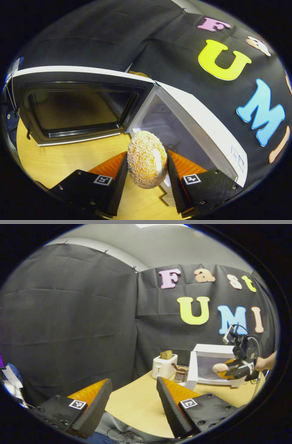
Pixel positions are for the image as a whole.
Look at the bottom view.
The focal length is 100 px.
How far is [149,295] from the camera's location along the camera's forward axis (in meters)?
1.14

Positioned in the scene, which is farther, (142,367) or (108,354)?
(142,367)

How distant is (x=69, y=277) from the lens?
0.46 meters

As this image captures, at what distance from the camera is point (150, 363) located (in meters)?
1.11

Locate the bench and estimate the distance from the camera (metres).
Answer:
(140,404), 0.360 metres

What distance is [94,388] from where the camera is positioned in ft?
0.30

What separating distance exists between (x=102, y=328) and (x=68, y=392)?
0.70m

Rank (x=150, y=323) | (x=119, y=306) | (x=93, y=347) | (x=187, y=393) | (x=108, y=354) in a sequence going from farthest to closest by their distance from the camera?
(x=150, y=323) > (x=119, y=306) > (x=108, y=354) > (x=93, y=347) > (x=187, y=393)

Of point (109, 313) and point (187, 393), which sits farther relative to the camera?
point (109, 313)

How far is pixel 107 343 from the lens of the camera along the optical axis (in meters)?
0.80

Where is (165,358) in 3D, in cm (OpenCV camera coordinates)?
(14.5, 19.9, 67.4)

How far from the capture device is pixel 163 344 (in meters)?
1.05

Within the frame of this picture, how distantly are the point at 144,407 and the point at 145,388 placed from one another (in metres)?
0.18

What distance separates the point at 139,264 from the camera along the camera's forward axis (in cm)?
215.6

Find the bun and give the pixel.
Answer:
(220, 367)

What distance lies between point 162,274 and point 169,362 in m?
1.24

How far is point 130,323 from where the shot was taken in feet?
3.46

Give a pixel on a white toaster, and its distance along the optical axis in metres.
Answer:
(164, 366), 0.602 metres

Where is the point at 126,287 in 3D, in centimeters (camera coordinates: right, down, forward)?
(-21.7, -63.2, 102.2)

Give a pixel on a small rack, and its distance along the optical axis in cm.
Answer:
[181, 374], 58.4 cm

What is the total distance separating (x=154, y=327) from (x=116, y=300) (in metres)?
0.52
